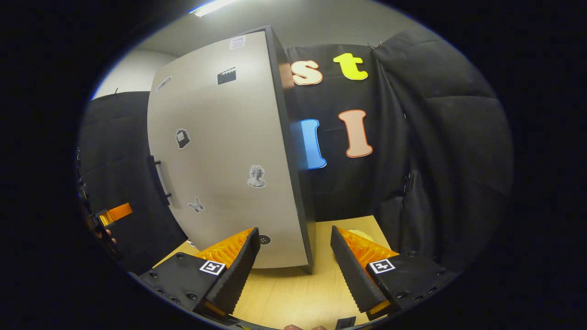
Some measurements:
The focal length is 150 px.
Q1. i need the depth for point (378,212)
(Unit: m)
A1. about 0.872 metres

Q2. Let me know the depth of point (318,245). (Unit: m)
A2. about 0.642 metres

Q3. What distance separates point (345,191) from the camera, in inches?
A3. about 35.2 inches

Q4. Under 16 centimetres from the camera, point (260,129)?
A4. nope

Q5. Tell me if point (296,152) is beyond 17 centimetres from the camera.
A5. yep

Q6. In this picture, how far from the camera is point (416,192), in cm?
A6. about 61.6 centimetres

